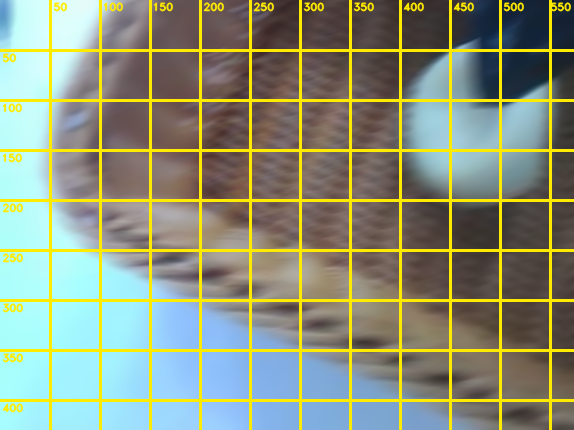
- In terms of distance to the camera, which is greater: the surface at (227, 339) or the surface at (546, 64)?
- It would be the surface at (227, 339).
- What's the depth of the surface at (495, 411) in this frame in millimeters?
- I'd say 198 millimeters.
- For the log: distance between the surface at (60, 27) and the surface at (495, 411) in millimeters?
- Somewhere around 220 millimeters.
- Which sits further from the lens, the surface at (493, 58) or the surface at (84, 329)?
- Farther: the surface at (84, 329)
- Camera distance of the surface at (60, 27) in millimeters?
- It's 275 millimeters away.
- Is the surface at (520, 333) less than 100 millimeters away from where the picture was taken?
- nope
